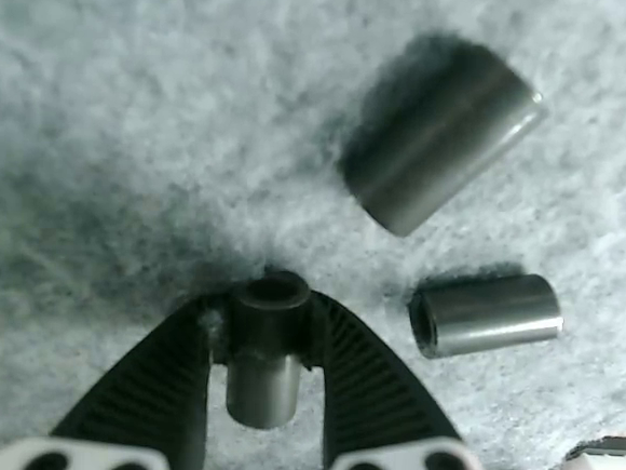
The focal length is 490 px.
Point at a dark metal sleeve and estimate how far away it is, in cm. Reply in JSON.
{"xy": [466, 318], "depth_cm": 11.9}
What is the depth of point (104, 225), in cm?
9.8
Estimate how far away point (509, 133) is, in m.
0.083
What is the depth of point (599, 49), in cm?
9.4
